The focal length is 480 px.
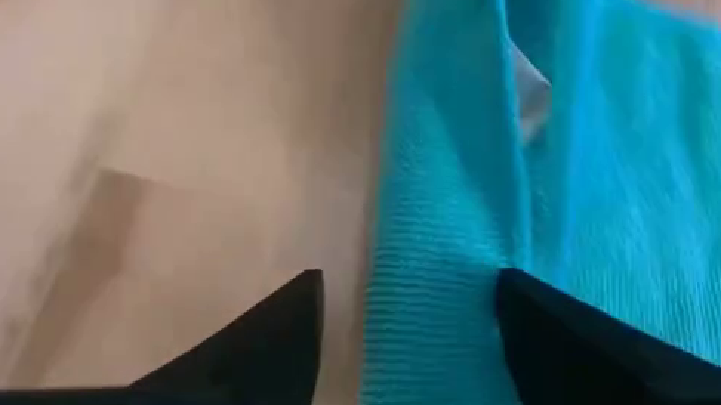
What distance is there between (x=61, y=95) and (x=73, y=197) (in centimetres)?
2.9

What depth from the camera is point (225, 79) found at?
0.135 metres

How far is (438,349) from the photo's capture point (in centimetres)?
10.5

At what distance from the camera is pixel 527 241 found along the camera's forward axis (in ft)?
0.383

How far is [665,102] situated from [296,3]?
11.5 centimetres

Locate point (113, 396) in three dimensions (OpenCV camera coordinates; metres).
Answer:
(-0.018, 0.014, 0.035)

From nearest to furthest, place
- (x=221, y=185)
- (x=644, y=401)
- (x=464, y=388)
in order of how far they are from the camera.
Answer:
(x=644, y=401)
(x=464, y=388)
(x=221, y=185)

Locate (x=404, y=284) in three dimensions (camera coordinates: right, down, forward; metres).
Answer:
(0.010, 0.019, 0.109)

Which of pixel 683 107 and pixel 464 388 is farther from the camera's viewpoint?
pixel 683 107

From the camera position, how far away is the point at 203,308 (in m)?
0.115

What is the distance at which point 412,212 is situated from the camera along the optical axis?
11.4 centimetres

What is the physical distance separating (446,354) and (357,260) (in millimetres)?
33

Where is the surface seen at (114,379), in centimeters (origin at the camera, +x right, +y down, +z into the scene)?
(-5.5, 4.0, 10.7)

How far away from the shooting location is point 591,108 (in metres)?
0.137

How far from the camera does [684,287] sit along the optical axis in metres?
0.126

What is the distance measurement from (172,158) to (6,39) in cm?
5.7

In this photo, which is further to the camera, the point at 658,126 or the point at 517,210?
the point at 658,126

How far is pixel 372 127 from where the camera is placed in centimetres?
13.7

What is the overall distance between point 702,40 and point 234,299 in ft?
0.539

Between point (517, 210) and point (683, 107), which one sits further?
point (683, 107)

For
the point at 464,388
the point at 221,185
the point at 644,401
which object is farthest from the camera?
the point at 221,185

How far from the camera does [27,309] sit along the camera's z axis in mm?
109
